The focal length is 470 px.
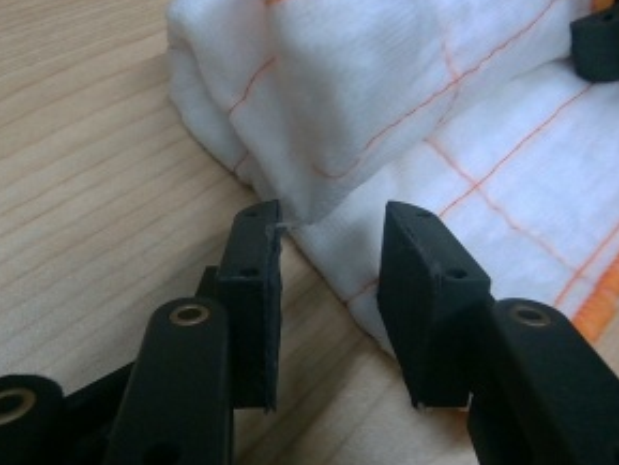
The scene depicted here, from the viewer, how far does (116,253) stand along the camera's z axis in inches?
4.24

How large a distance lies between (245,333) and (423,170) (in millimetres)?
69

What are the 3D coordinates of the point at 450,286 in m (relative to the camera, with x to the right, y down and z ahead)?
(0.022, 0.008, 0.072)

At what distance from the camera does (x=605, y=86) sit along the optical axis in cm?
16.0

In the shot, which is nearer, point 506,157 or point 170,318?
point 170,318

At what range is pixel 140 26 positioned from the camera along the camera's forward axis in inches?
5.51

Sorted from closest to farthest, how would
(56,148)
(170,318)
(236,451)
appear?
1. (170,318)
2. (236,451)
3. (56,148)

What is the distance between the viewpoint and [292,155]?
0.098 m

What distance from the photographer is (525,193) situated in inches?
4.95

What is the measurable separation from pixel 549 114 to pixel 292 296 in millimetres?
103

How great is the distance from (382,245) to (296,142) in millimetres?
28

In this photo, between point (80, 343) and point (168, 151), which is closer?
point (80, 343)

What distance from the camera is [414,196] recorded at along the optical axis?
0.375 ft

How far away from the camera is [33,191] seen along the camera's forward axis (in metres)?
0.110

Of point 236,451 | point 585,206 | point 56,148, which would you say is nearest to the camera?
point 236,451

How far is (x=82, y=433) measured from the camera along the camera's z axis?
0.061 m

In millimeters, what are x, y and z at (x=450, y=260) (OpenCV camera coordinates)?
(23, 4, 76)

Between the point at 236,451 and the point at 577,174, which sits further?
the point at 577,174

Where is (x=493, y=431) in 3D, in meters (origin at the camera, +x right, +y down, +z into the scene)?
(0.026, 0.029, 0.068)

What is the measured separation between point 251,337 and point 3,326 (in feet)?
0.198

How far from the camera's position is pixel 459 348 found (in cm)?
7.5

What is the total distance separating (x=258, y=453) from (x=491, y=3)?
0.128m

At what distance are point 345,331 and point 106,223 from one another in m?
0.063
